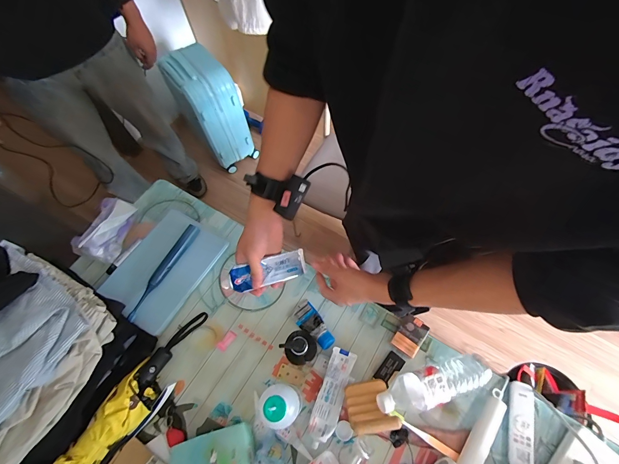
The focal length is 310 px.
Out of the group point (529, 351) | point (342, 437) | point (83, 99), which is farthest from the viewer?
point (529, 351)

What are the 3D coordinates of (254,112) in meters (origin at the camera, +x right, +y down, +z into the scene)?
(-0.342, -0.742, 1.908)

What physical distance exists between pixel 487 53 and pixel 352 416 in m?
0.57

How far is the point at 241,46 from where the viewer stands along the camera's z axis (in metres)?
1.61

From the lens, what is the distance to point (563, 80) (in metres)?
0.18

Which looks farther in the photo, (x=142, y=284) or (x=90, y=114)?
(x=90, y=114)

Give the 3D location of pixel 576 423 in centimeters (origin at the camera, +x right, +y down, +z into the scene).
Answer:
(49.0, 35.3, 56.7)

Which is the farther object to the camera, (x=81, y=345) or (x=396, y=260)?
(x=81, y=345)

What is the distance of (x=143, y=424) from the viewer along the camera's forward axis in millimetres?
597

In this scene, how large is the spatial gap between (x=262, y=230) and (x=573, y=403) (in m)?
1.13

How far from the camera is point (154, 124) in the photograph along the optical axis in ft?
4.37

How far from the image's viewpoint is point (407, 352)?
641mm

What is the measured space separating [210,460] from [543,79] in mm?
670

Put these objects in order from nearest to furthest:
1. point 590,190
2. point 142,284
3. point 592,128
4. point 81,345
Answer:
point 592,128 < point 590,190 < point 81,345 < point 142,284

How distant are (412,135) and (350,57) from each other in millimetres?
90

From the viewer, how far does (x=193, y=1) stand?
56.58 inches

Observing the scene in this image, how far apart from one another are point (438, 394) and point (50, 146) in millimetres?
1471

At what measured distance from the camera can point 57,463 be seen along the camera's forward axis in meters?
0.54

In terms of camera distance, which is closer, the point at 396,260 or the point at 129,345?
the point at 396,260

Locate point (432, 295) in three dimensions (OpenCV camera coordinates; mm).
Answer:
(167, 86, 421)

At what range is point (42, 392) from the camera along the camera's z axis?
0.50 m

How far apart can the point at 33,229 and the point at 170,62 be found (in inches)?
38.08

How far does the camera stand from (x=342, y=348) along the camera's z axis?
641mm
